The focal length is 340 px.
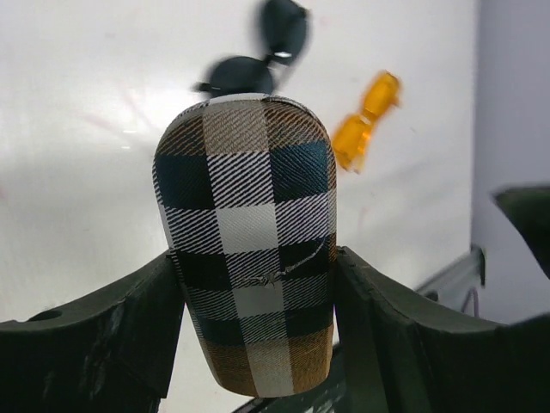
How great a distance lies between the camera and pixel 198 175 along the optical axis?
102 millimetres

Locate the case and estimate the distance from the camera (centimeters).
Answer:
(250, 214), 10.7 centimeters

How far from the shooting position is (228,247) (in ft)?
0.367

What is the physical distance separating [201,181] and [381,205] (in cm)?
40.3

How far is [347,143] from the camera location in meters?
0.391

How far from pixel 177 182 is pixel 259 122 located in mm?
32

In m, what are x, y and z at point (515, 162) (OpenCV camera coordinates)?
(0.450, -0.091, 0.629)

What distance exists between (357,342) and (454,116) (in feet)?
1.918

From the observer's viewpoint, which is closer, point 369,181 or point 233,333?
point 233,333

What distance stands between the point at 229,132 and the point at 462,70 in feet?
2.045

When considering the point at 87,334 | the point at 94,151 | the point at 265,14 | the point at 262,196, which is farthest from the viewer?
the point at 265,14

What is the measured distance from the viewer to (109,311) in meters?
0.077

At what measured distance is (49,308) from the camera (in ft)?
0.758

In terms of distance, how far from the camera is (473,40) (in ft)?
1.937

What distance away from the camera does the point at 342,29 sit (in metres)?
0.378

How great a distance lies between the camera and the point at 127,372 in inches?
3.27

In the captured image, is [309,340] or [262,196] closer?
[262,196]

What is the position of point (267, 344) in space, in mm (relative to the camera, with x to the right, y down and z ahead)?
(-4, 52, 131)
